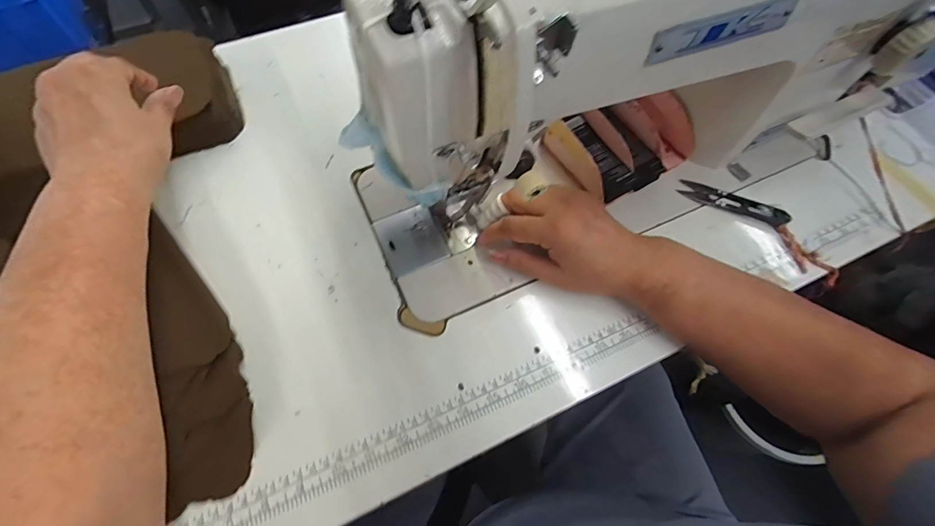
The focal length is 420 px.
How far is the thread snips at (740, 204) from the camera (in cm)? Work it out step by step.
Edges: (680, 182), (791, 218)
Actual span ≈ 11.5 cm
Span in pixels = √((791 − 680)² + (218 − 182)²) = 117 px
Depth = focal length × actual span / span in pixels = 420 × 11.5 / 117 = 41.3 cm
